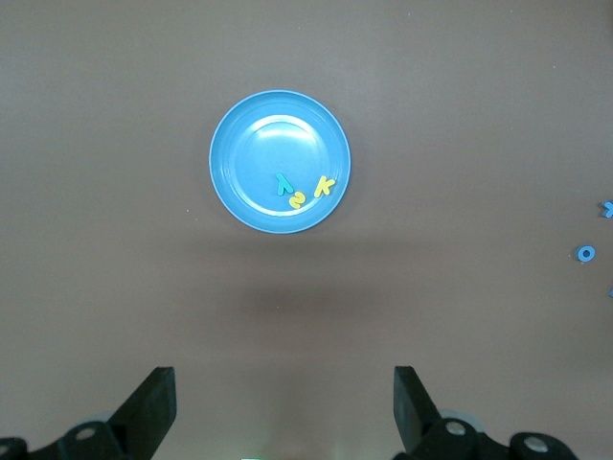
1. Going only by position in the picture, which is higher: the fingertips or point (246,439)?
the fingertips
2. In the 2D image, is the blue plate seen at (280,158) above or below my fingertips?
above
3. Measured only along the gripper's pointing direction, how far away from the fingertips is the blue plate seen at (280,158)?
about 38.6 cm
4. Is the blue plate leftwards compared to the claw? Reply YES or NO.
YES
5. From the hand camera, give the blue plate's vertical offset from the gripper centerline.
up by 13.8 cm
